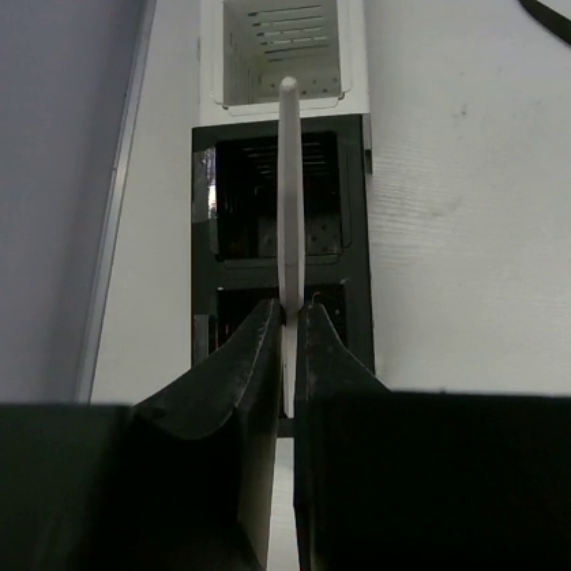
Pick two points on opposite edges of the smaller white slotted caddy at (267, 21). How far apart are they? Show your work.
Physical size ≈ 10.4 cm
Endpoints: (201, 21), (363, 21)
Size in the image = 363 - 201 = 162 px
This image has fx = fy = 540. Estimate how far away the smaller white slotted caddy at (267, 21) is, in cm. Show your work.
Depth = focal length · physical size / size in the image = 540 · 10.4 / 162 = 34.7 cm
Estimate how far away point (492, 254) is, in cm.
42.5
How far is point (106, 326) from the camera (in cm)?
45.6
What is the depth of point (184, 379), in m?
0.090
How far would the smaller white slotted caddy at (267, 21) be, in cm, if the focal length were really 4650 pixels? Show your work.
Depth = focal length · physical size / size in the image = 4650 · 10.4 / 162 = 298.5 cm
